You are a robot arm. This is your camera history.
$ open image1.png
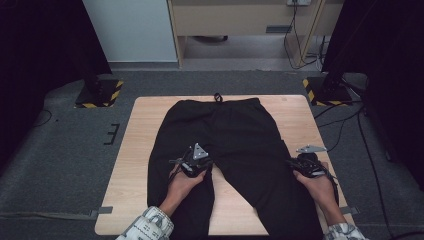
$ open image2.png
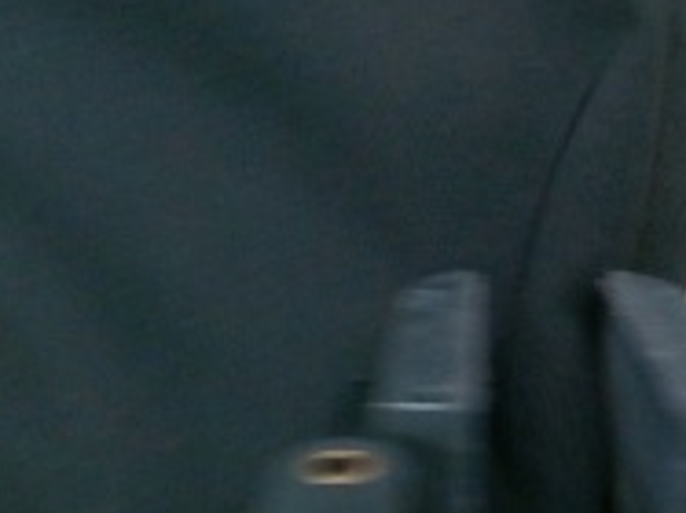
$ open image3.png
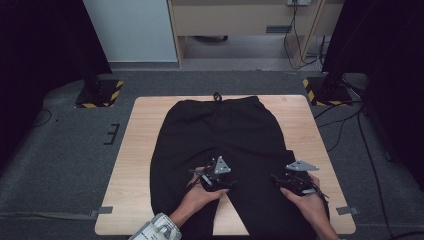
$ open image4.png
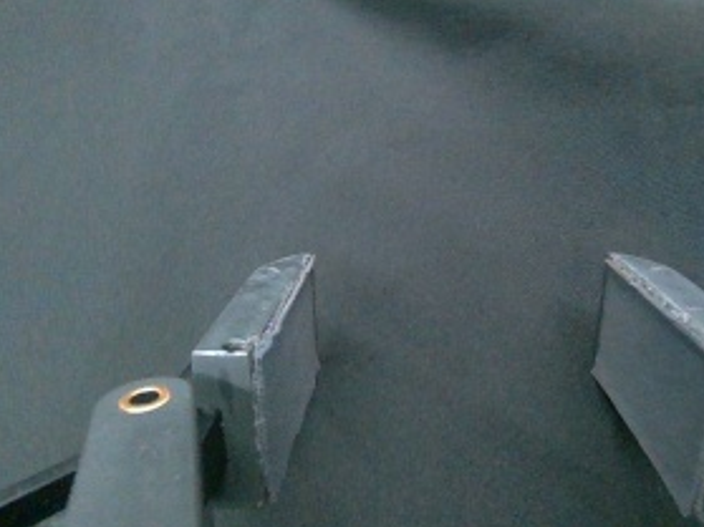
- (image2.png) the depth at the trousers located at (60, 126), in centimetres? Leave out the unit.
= 15.9
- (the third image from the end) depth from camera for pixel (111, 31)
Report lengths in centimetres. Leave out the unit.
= 16.9
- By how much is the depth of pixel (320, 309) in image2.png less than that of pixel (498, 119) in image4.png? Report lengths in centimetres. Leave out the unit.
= 3.7
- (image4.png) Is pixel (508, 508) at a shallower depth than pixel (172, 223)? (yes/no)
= Yes.
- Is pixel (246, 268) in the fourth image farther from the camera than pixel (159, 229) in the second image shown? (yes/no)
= Yes.
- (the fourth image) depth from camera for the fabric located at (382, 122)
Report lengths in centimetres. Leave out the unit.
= 17.3
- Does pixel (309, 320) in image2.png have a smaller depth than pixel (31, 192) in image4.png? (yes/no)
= Yes.
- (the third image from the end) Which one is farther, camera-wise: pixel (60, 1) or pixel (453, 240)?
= pixel (60, 1)
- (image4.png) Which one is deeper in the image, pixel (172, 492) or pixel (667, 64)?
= pixel (667, 64)
